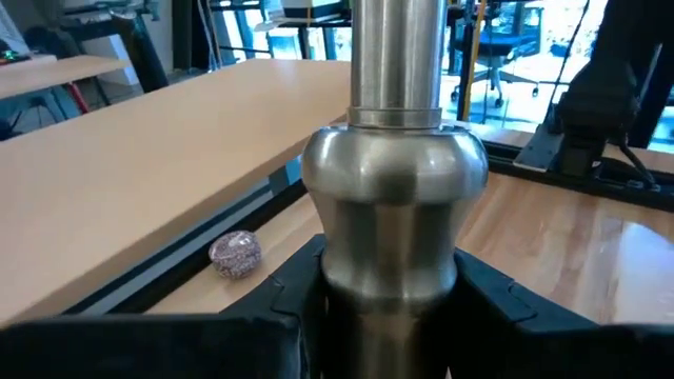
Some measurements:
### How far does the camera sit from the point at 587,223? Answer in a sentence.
The range from the camera to the point at 587,223 is 47.5 cm.

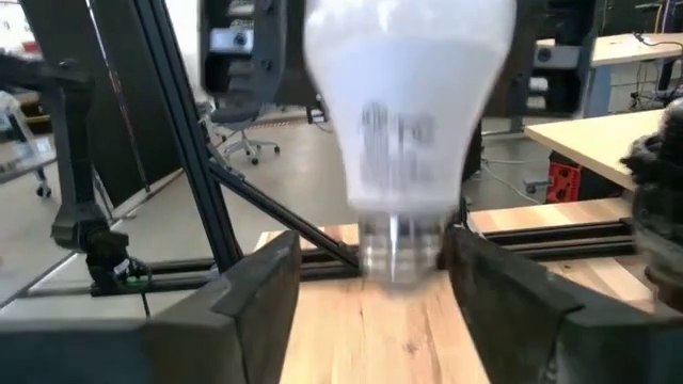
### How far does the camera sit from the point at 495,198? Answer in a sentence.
The range from the camera to the point at 495,198 is 213.9 cm.

